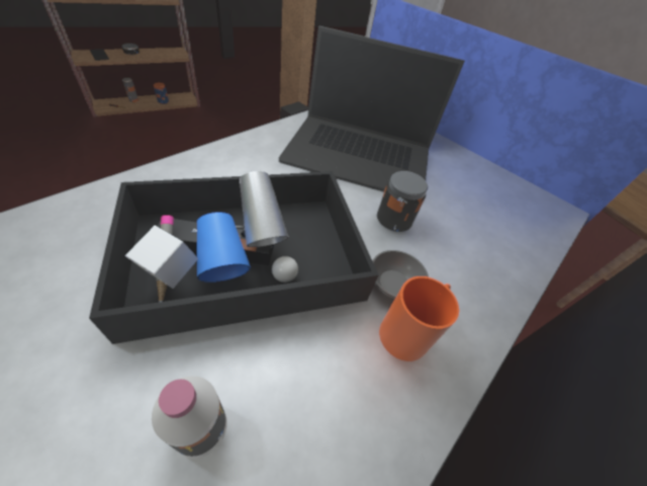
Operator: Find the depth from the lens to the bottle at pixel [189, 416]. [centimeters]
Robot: Its depth is about 28.8 cm.
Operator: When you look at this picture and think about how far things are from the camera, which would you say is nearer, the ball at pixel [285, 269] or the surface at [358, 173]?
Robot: The nearer one is the ball at pixel [285, 269].
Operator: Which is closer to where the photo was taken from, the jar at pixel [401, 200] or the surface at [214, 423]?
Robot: The nearer one is the surface at [214, 423].
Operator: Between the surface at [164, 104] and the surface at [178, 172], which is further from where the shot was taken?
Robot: The surface at [164, 104], it's more distant.
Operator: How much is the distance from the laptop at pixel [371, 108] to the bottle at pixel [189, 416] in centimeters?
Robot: It comes to 80.2 cm.
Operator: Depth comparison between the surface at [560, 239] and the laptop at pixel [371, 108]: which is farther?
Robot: That would be the laptop at pixel [371, 108].
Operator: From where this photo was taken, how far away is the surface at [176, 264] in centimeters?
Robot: The camera is 42.6 cm from the surface at [176, 264].
